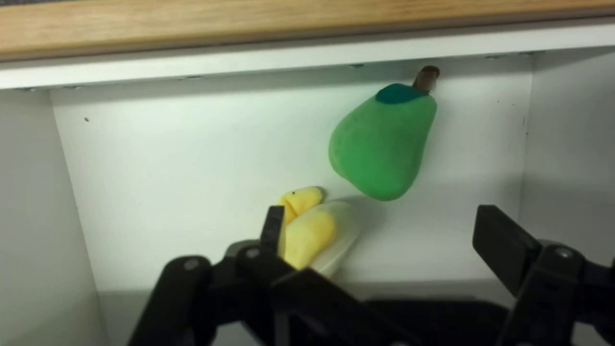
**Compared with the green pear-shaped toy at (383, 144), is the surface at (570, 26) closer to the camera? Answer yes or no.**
yes

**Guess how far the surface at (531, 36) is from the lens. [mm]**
161 millimeters

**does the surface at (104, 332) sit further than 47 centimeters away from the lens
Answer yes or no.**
no

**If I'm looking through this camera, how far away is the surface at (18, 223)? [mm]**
246 millimeters

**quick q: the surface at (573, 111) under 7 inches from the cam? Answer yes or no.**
no

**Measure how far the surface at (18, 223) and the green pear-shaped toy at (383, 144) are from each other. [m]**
0.256 meters

